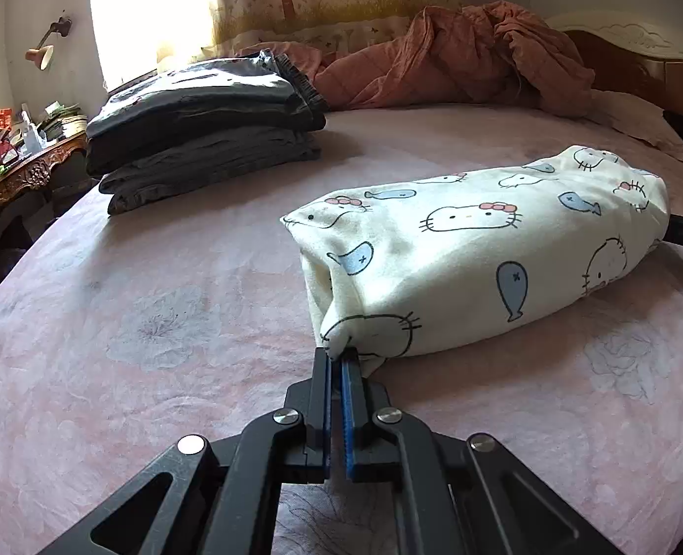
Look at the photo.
Tell me: point column 123, row 322 or point column 90, row 414, which is nearer the camera? Answer in a sentence.
=> From the camera's viewpoint, the closer of point column 123, row 322 and point column 90, row 414 is point column 90, row 414.
Give me the depth of point column 477, row 312. Answer in a sentence.
=> The distance from the camera to point column 477, row 312 is 11.3 cm.
Let me know the depth of point column 274, row 47. Answer in a sentence.
=> The picture puts point column 274, row 47 at a depth of 72.0 cm.
Estimate the real-world distance between point column 477, row 312 and point column 90, row 414. Answer in a sentence.
=> distance from point column 477, row 312 to point column 90, row 414 is roughly 19.5 cm
Of point column 560, row 105 and point column 336, row 211, is the latter farther from the camera?
=> No
Give me the depth of point column 445, row 89. Answer in a sentence.
=> The estimated depth of point column 445, row 89 from the camera is 66.4 cm.
